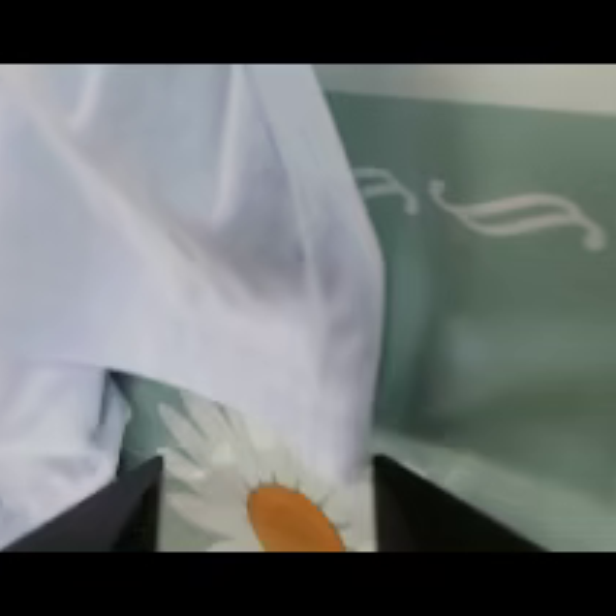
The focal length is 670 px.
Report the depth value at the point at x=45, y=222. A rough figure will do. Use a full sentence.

In this image, the depth of the point at x=45, y=222 is roughly 8 inches.

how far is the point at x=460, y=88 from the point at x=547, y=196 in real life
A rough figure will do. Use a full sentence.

As the crow flies, the point at x=547, y=196 to the point at x=460, y=88 is 1 inch.

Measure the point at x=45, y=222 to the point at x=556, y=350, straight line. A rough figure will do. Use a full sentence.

The distance from the point at x=45, y=222 to the point at x=556, y=350 is 6 inches.

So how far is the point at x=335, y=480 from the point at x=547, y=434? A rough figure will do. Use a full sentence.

Going straight from the point at x=335, y=480 to the point at x=547, y=434 covers 3 inches.

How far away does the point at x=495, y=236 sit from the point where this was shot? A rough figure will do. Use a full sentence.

The point at x=495, y=236 lies at roughly 5 inches from the camera.

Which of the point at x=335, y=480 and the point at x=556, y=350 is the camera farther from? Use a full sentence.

Of the point at x=335, y=480 and the point at x=556, y=350, the one sitting further away is the point at x=335, y=480.

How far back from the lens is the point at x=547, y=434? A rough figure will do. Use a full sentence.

In camera coordinates, the point at x=547, y=434 has a depth of 5 inches.

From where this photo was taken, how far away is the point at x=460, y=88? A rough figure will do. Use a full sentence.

In this image, the depth of the point at x=460, y=88 is roughly 5 inches.

